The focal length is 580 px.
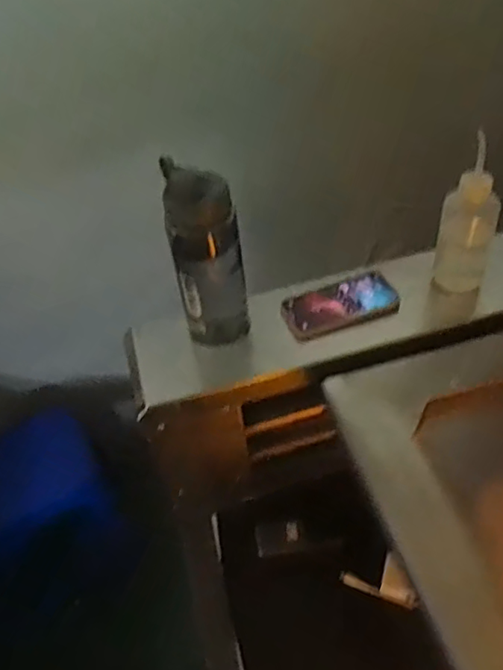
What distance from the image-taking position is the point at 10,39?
1.177 metres

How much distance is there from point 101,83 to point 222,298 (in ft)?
2.806

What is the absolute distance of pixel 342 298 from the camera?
0.835m

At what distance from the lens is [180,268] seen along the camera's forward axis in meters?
0.747

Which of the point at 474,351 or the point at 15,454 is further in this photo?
the point at 15,454

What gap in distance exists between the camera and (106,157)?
1474 mm

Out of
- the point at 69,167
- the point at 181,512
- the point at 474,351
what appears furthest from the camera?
the point at 69,167

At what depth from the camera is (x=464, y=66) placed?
1.166 m

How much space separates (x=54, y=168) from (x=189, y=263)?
84.9cm

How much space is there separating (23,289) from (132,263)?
0.295 m

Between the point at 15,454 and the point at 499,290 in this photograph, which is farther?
the point at 15,454

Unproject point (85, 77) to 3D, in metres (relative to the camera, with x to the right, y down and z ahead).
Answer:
(-0.378, -0.587, 1.333)

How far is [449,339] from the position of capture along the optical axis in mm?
790

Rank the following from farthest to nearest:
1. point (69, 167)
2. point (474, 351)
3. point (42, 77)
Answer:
point (69, 167), point (42, 77), point (474, 351)

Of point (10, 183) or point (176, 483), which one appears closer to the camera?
point (176, 483)

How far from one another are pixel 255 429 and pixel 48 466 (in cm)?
90.6

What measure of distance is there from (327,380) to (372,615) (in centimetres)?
35.3

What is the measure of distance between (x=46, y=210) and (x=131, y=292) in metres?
0.325

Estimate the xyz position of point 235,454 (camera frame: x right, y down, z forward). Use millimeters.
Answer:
(-23, 173, 846)

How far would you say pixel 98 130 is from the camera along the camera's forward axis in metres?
1.428

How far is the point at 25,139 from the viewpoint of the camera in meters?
1.335

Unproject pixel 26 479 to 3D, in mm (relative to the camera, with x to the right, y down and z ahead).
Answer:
(-597, 384, 1551)

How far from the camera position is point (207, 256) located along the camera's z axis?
0.713 meters
